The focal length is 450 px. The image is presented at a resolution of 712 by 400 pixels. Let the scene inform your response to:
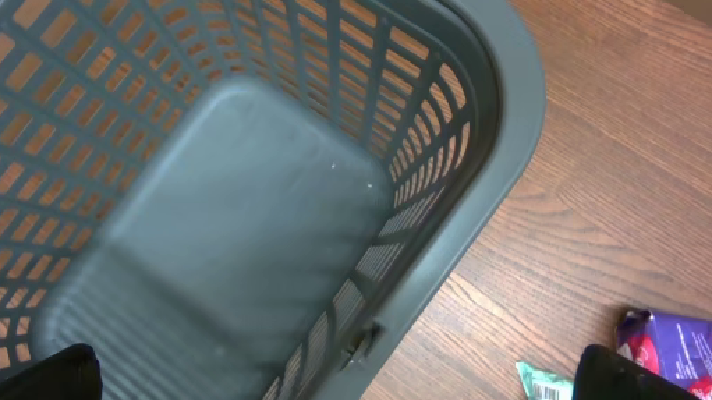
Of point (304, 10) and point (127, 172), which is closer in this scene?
point (304, 10)

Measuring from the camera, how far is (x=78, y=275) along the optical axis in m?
0.457

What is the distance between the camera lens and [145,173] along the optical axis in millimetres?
467

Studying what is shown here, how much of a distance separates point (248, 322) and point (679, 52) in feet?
1.771

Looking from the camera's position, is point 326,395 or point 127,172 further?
point 127,172

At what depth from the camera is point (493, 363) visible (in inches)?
17.86

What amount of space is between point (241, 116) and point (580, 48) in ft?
1.232

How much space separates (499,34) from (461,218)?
86 mm

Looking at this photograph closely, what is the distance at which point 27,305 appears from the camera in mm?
431

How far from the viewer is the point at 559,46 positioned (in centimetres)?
50.9

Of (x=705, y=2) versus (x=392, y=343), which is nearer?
(x=392, y=343)

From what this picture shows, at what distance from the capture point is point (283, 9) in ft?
1.011

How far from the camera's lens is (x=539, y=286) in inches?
18.34

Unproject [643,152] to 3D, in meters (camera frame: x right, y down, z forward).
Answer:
(0.299, -0.049, 0.488)

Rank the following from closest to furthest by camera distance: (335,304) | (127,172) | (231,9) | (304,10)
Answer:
(304,10), (231,9), (335,304), (127,172)

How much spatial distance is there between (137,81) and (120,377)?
29.6 centimetres

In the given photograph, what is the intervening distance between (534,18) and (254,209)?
1.222ft

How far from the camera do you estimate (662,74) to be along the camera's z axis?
19.77 inches

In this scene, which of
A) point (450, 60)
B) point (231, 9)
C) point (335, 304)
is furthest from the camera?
point (335, 304)

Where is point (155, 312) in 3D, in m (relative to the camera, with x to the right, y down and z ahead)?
(-0.208, 0.117, 0.454)

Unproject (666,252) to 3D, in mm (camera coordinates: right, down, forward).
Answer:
(312, 54, 470)

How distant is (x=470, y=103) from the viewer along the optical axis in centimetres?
23.7

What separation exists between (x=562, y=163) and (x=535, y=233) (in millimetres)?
80
